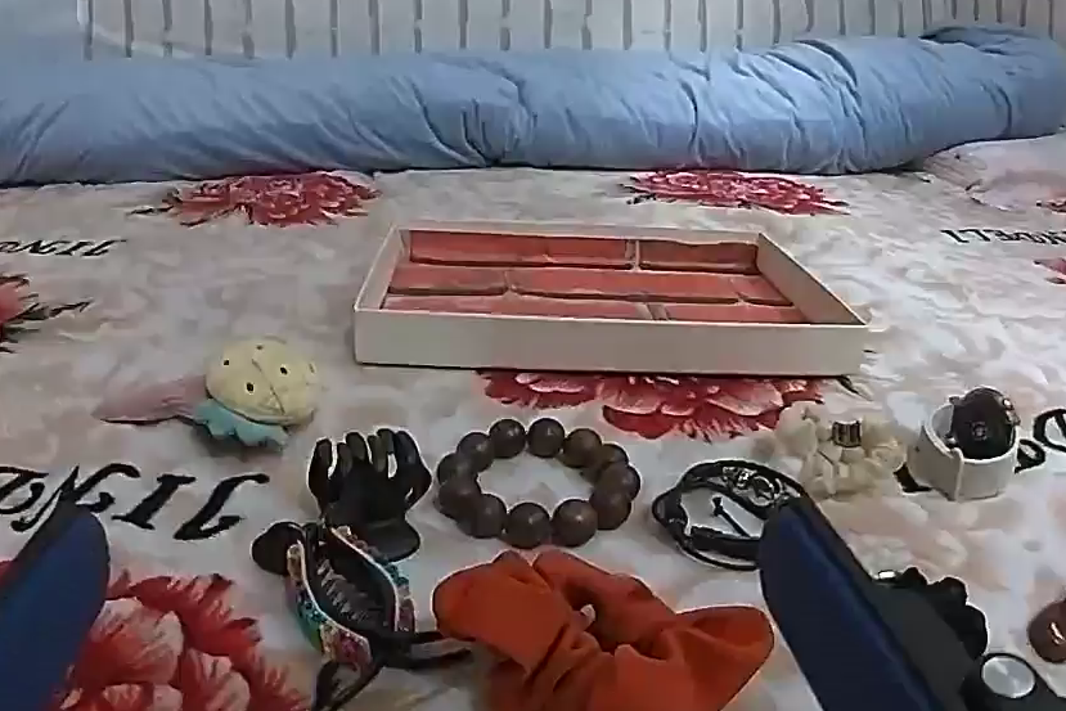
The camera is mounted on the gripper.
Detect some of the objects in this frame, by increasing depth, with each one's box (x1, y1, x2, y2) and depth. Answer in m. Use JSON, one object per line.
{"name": "black hair tie", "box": [877, 567, 989, 660], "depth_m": 0.228}
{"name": "black hair claw clip", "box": [307, 428, 432, 562], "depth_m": 0.312}
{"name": "white ring box", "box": [909, 402, 1016, 500], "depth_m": 0.340}
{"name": "brown bead bracelet", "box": [436, 417, 642, 549], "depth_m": 0.346}

